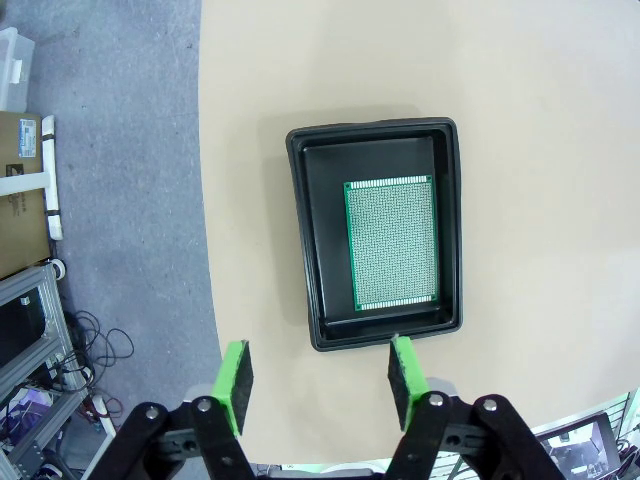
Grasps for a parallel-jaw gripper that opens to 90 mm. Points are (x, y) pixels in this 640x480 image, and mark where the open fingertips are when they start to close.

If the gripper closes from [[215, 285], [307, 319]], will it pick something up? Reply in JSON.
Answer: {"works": false, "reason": "finger_hits_object"}

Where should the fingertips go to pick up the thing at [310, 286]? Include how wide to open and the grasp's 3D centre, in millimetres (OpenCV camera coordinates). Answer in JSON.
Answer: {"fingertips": [[290, 245], [329, 241]], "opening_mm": 34, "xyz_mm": [-10, -1, 311]}

